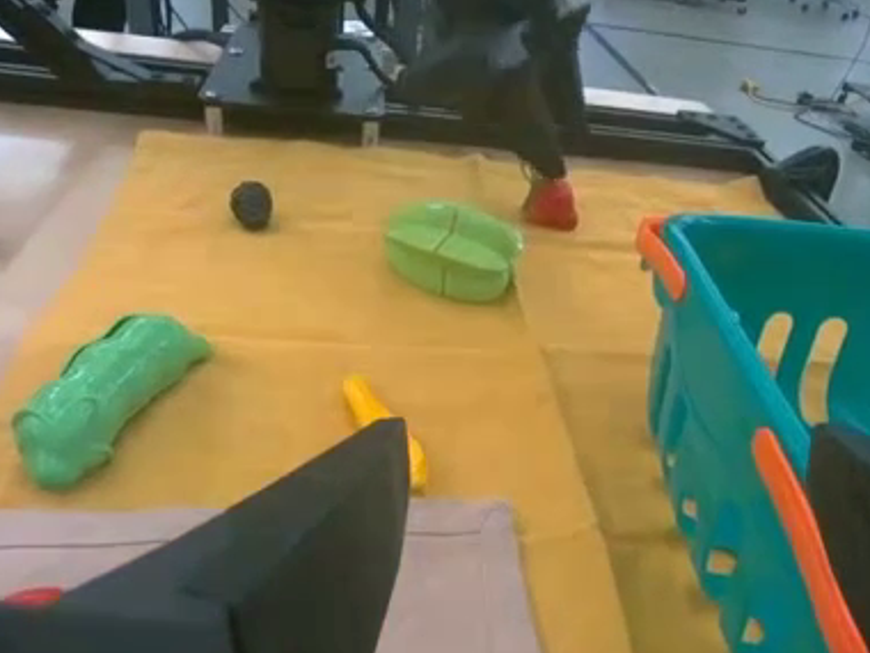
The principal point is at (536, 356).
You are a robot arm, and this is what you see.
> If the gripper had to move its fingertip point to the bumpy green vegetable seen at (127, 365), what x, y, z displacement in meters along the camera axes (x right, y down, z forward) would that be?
(-0.160, -0.012, 0.165)
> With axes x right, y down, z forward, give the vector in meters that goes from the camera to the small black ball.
(-0.155, -0.083, 0.405)
